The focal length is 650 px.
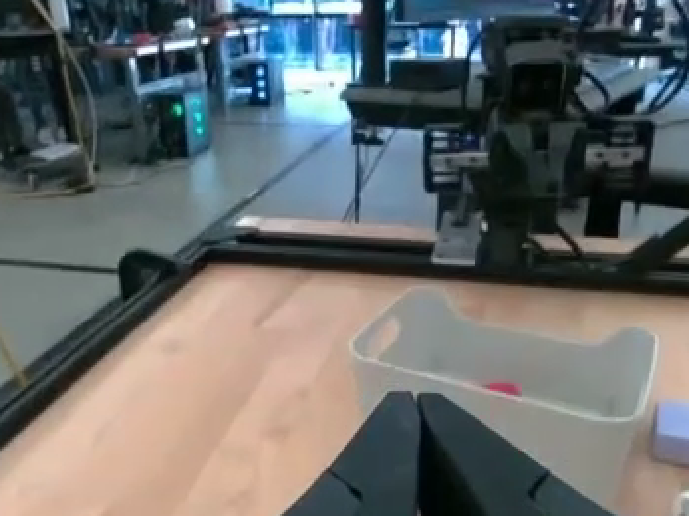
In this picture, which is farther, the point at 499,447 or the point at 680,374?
the point at 680,374

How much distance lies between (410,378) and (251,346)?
0.808ft

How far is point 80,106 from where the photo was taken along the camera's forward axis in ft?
13.084

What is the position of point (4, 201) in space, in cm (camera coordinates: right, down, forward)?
(-196.0, -32.2, 374.7)

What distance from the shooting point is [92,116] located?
3.925m

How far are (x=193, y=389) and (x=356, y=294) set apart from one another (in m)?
0.244

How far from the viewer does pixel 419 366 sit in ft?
1.824

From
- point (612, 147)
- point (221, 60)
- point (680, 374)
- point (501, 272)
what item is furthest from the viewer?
point (221, 60)

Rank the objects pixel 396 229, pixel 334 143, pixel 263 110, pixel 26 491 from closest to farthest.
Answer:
1. pixel 26 491
2. pixel 396 229
3. pixel 334 143
4. pixel 263 110

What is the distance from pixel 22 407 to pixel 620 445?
17.86 inches

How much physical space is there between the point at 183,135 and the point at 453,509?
4.240 metres

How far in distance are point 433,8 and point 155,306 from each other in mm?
717

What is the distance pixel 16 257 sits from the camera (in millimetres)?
2959

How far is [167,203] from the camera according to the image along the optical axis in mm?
3640

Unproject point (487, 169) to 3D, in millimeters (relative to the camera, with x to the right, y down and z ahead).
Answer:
(117, -72, 532)

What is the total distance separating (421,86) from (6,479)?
934mm

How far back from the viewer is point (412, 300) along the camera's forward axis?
21.43 inches

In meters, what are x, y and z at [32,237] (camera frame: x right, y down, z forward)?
(-1.547, -0.099, 3.212)

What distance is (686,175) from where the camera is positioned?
0.951 meters

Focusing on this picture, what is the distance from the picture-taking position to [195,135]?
4.284 metres

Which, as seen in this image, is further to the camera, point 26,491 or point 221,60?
point 221,60

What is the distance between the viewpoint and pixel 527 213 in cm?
73.5
